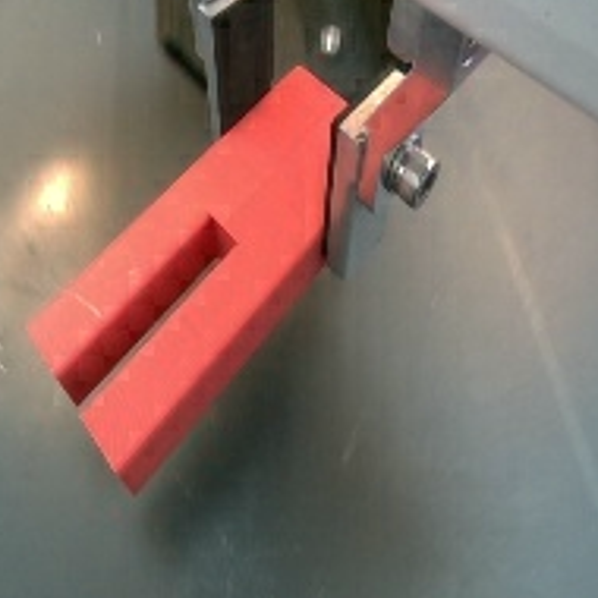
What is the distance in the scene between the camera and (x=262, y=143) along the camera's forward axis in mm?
155

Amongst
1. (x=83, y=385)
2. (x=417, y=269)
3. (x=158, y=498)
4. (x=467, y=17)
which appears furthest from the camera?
(x=417, y=269)

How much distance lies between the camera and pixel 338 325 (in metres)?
0.178

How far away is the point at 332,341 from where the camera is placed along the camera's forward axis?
176 millimetres

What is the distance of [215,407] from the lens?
16.4 centimetres

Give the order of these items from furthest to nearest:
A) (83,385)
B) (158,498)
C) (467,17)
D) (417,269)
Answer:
(417,269) > (158,498) > (83,385) > (467,17)

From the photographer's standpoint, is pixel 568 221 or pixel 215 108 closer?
pixel 215 108

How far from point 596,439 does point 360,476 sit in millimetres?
79

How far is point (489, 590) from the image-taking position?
146mm

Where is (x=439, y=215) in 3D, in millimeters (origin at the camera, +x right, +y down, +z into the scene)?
(56, -25, 200)

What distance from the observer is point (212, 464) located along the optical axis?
0.513 feet

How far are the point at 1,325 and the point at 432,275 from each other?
16.0 cm

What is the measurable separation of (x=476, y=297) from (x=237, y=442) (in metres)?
0.096

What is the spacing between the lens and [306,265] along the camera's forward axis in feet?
0.470

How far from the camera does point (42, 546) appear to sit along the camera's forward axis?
0.144m

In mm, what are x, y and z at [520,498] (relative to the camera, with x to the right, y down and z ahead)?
(69, 46, 157)

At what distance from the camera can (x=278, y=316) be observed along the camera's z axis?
142 millimetres

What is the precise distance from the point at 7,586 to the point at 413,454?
12.6 centimetres

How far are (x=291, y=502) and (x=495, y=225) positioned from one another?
116mm

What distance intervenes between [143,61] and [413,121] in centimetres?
16.2

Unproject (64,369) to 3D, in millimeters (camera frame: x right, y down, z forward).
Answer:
(-60, 14, 122)

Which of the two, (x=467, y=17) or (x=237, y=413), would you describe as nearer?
(x=467, y=17)

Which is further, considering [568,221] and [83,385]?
[568,221]
